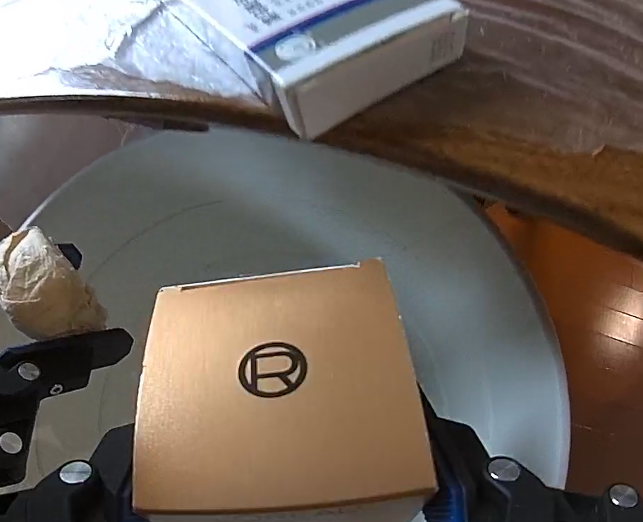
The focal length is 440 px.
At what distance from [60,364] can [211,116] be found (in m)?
0.09

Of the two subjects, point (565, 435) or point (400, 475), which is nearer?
point (400, 475)

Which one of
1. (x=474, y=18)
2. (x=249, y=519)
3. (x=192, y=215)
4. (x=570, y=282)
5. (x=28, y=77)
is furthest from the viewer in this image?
(x=570, y=282)

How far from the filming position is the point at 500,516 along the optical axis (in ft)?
0.21

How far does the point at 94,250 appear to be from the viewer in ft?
0.64

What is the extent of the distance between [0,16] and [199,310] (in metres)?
0.24

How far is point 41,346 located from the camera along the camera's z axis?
11.2 cm

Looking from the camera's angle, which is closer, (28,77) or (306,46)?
(306,46)

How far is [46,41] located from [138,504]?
18.1cm

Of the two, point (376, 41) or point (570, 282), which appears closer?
point (376, 41)

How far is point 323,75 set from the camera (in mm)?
83

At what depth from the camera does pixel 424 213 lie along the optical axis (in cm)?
15.9

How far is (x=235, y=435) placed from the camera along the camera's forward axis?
0.254 ft

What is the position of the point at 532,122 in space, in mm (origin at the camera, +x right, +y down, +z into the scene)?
(50, -33, 90)

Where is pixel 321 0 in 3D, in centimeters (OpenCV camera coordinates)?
(0.1, -6.4, 9.3)

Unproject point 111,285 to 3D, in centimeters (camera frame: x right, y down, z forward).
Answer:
(-10.6, 1.2, 20.1)

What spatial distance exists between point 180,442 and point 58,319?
0.07 m

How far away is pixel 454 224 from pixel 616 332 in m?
0.96

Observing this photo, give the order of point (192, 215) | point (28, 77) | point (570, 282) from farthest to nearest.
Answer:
point (570, 282), point (192, 215), point (28, 77)

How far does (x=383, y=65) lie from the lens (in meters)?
0.09

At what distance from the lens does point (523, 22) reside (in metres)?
0.11

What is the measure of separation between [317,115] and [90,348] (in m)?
0.10

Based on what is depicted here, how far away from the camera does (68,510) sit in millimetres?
57
